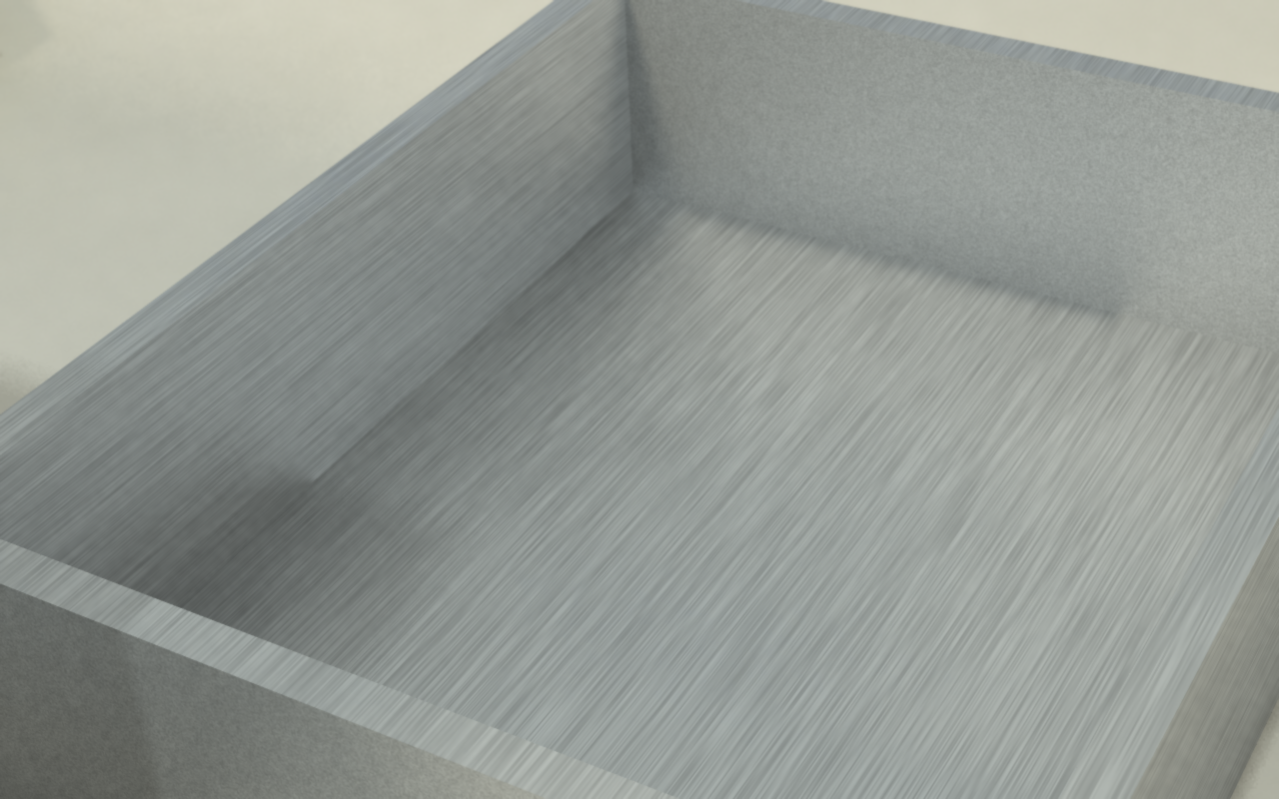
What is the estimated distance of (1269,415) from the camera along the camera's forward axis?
0.42 m

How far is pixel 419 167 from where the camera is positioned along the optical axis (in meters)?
0.42

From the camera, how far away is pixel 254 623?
38.4 cm

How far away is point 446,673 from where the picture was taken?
1.220ft

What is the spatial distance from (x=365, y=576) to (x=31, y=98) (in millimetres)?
223

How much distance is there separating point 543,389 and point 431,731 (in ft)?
0.53

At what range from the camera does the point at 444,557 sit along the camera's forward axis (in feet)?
1.30

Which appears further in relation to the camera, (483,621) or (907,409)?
(907,409)

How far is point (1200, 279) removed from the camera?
1.444 feet

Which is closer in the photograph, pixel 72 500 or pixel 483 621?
pixel 72 500

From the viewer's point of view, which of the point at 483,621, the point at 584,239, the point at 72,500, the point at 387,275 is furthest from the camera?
the point at 584,239

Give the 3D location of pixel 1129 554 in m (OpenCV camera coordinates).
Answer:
(0.087, 0.027, 0.391)

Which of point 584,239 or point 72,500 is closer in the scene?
point 72,500

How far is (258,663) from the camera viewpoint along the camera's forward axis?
297 mm

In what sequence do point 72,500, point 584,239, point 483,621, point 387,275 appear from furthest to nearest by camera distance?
point 584,239, point 387,275, point 483,621, point 72,500

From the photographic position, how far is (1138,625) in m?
0.38

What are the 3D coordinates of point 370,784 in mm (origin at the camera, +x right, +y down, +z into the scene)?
(-36, 51, 293)

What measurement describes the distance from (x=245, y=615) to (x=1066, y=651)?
14.1cm

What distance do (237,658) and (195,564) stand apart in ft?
0.32

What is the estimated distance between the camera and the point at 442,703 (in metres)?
0.37

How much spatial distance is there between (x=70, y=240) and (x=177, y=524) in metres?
0.14

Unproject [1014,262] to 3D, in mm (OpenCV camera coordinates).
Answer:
(78, -29, 460)

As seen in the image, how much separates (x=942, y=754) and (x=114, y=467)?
143 mm
